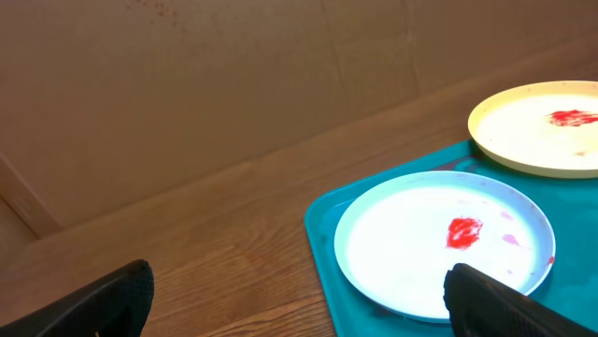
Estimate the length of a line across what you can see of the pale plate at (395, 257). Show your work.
Actual span ≈ 18.3 cm
Edge pixels: (347, 276), (539, 208)
Span in pixels = √((539 - 347)² + (276 - 208)²) = 204 px
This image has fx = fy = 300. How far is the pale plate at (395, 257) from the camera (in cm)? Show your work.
Depth = focal length · actual span / span in pixels = 300 · 18.3 / 204 = 26.9 cm
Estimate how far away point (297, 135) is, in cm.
62.7
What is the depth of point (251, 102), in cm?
58.5
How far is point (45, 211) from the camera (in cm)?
62.1
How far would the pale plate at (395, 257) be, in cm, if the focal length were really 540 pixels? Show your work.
Depth = focal length · actual span / span in pixels = 540 · 18.3 / 204 = 48.4 cm
